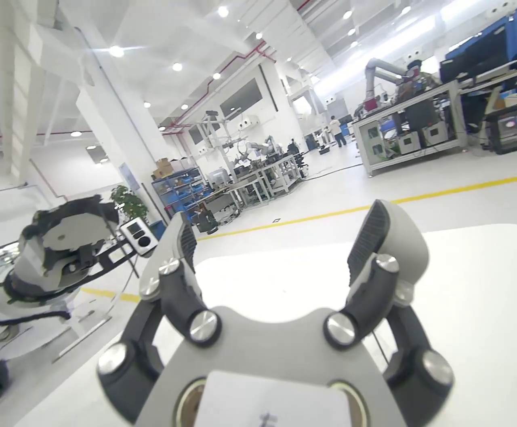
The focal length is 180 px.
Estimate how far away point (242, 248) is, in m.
2.48
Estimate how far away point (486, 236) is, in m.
0.35
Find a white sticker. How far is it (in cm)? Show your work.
Pixel: (234, 399)
Edges: (201, 398), (347, 398)
Size in the image = 347 - 201 = 146 px
True size: about 3.5 cm
Distance = focal length * true size / size in the image = 180 * 3.5 / 146 = 4.3 cm
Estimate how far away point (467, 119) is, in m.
2.29
